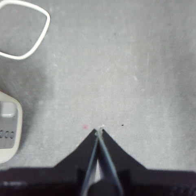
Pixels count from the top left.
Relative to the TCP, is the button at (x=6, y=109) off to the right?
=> no
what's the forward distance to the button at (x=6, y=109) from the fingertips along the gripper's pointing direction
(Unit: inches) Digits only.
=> 7
